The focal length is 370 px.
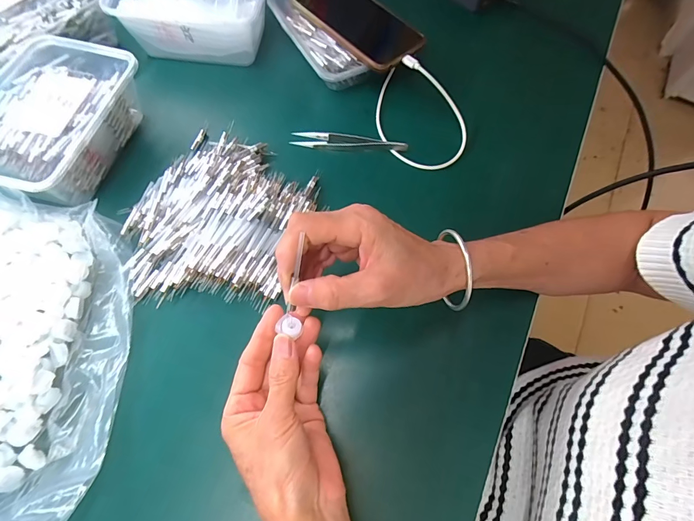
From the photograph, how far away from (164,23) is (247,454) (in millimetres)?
443

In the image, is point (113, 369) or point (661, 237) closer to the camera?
point (661, 237)

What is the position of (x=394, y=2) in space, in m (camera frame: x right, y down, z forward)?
(0.071, -0.387, 0.557)

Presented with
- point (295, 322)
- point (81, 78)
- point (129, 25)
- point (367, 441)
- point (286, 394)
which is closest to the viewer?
point (286, 394)

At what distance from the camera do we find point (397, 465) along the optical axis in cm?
29.1

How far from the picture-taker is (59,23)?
1.307 feet

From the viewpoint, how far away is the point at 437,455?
0.297 meters

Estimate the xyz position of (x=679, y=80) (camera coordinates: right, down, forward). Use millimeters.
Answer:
(1318, -715, 1474)

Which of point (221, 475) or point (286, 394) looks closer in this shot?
point (286, 394)

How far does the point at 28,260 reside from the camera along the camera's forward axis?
0.333m

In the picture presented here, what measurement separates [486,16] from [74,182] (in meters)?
0.556

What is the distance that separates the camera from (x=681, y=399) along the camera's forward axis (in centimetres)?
20.7

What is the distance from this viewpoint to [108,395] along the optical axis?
0.292 m

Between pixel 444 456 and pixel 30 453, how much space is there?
317 millimetres

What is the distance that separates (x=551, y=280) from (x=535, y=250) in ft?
0.124

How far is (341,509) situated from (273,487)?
0.162 ft

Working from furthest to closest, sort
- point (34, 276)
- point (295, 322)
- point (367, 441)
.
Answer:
point (34, 276), point (367, 441), point (295, 322)

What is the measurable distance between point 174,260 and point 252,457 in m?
0.194

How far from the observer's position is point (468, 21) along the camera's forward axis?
1.735 ft

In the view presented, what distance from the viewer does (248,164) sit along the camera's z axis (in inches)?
15.11

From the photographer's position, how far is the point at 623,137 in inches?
56.58

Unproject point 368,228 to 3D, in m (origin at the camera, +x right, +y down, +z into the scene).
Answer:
(0.014, -0.020, 0.231)
